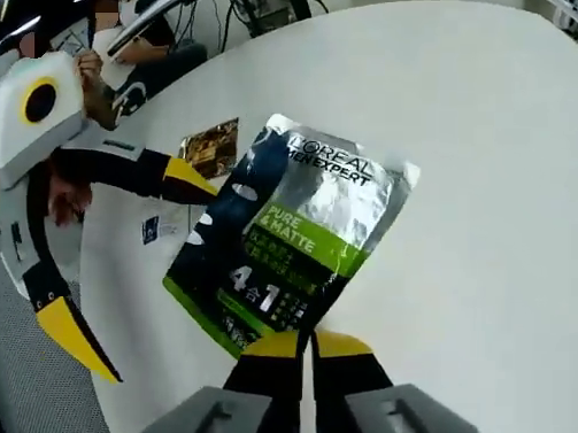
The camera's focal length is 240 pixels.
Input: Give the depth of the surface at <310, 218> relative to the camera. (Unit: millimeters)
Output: 141mm
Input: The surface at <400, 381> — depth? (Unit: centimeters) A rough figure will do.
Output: 9cm
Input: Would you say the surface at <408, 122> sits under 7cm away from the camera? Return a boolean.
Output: false
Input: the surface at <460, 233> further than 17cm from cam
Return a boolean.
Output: false
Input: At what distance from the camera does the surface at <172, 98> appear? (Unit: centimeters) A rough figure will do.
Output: 27cm
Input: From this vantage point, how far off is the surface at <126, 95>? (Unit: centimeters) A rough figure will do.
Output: 90cm
